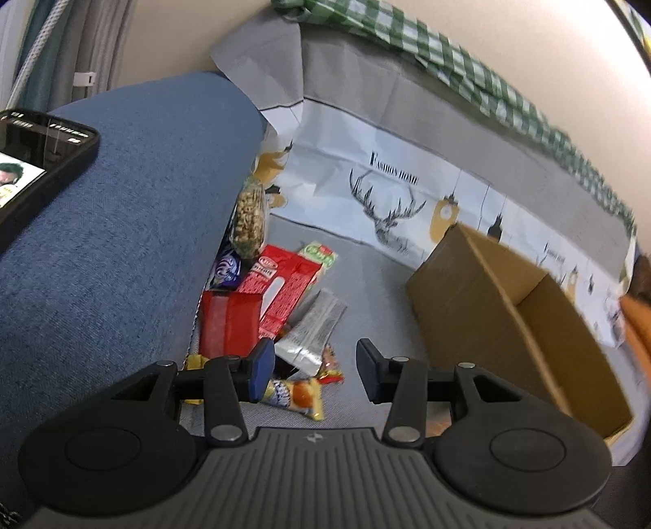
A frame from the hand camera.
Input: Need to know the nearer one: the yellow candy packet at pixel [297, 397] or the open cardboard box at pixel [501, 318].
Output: The yellow candy packet is the nearer one.
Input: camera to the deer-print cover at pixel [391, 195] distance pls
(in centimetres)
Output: Approximately 60.1 cm.
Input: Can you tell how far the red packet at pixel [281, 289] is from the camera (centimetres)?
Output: Estimated at 29.2 cm.
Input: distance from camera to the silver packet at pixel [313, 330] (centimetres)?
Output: About 27.7 cm.
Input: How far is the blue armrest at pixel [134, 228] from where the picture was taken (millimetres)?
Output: 116 mm, roughly.
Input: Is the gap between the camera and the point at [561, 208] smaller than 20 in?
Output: no
